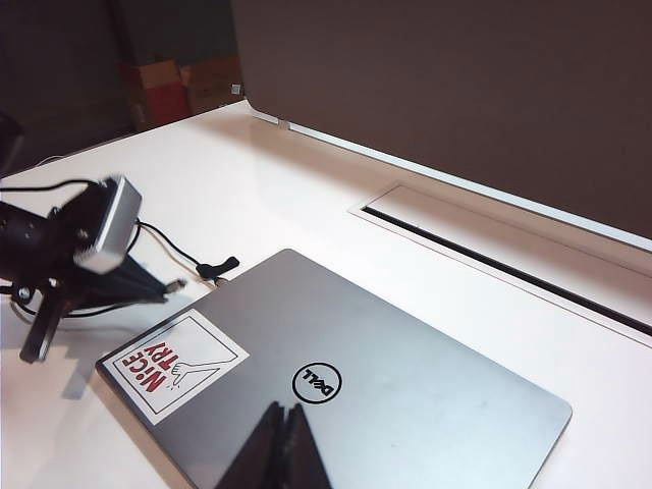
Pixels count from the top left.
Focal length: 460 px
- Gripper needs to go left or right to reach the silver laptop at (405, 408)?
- right
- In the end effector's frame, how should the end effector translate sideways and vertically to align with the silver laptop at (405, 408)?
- 61 millimetres to the right / 209 millimetres down
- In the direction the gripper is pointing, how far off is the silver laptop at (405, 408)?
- 174 millimetres
